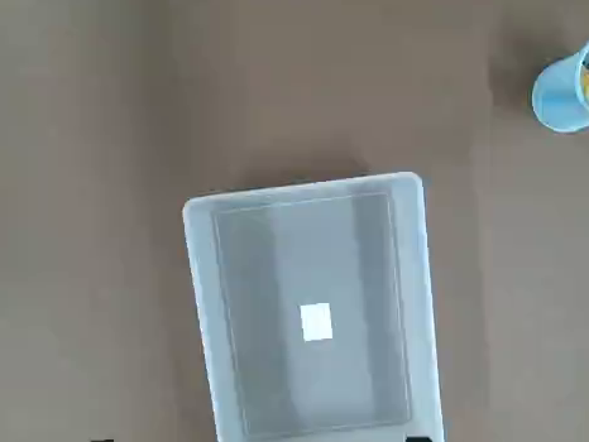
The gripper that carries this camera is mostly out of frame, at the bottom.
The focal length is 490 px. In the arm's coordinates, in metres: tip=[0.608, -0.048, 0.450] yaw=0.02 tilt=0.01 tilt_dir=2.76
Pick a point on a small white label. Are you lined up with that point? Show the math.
Small white label: pixel (317, 327)
Going straight down, the gripper lands at: (291, 274)
Offset right in the image ≈ 0.033 m
Offset up in the image ≈ -0.066 m
Image right, in the arm's axes = (cos(yaw), sin(yaw)) = (cos(0.02), sin(0.02)) = (1.000, 0.020)
Image up, in the arm's axes = (-sin(yaw), cos(yaw)) = (-0.020, 1.000)
Move = offset right × image right + offset up × image up = 0.033 × (1.000, 0.020) + (-0.066) × (-0.020, 1.000) = (0.034, -0.065) m
Target = tip + move = (0.608, -0.048) + (0.034, -0.065) = (0.642, -0.113) m
Length of the move = √(0.034² + (-0.065)²) = 0.073 m
Lined up (within 0.02 m)? 0.073 ≥ 0.02, so no
